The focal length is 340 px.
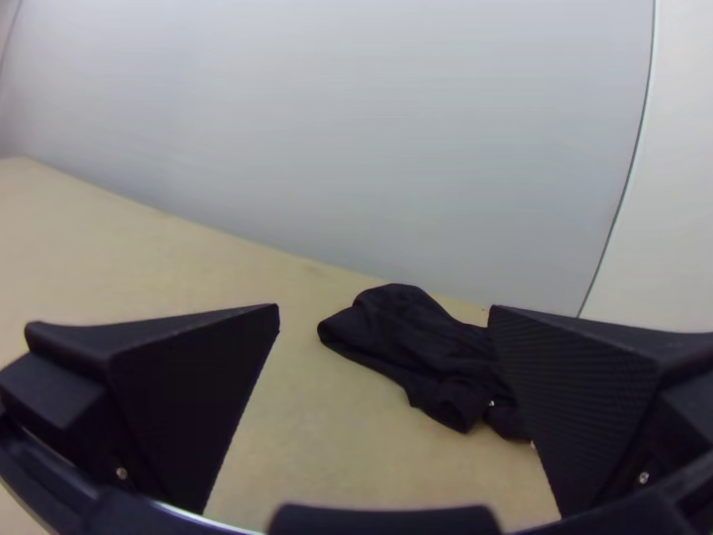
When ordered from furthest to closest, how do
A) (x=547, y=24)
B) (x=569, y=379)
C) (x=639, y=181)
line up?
(x=639, y=181) → (x=547, y=24) → (x=569, y=379)

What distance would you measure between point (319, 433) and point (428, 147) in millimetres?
489

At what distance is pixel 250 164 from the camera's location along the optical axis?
0.58 metres

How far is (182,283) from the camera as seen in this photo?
37.2 cm

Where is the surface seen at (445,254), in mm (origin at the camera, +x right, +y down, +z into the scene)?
(166, -24, 625)

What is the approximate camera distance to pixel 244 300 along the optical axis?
385mm

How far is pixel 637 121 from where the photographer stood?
1.679ft

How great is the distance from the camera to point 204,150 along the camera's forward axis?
1.861ft

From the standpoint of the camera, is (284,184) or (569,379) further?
(284,184)

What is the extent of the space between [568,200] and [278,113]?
1.931 feet

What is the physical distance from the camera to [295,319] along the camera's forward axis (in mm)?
383

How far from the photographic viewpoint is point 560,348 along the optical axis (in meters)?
0.07

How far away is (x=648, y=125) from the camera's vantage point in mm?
499

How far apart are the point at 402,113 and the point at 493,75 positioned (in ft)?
0.61

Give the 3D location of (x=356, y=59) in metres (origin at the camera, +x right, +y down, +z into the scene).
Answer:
(-0.007, -0.353, 0.506)

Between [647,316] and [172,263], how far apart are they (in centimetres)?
98.8

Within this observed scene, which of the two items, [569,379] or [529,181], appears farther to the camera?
[529,181]

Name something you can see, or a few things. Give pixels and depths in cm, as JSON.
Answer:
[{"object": "black cloth", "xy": [417, 347], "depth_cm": 33.1}]
